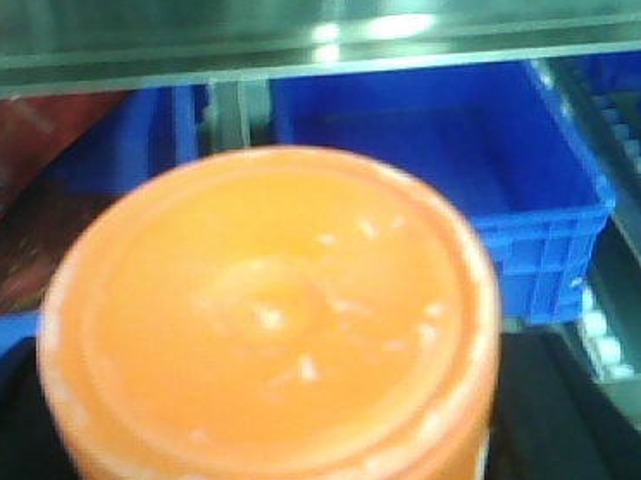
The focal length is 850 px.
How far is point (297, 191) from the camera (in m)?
0.100
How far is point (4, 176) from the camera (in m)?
0.943
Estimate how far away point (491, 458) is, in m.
0.096
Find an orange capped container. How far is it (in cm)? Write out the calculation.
Location: (267, 324)
Edge pixels: (40, 372), (497, 372)
Size in the image = 497 − 40 = 457 px
Real size ≈ 4.7 cm
Depth = focal length × real size / size in the image = 850 × 4.7 / 457 = 8.7 cm
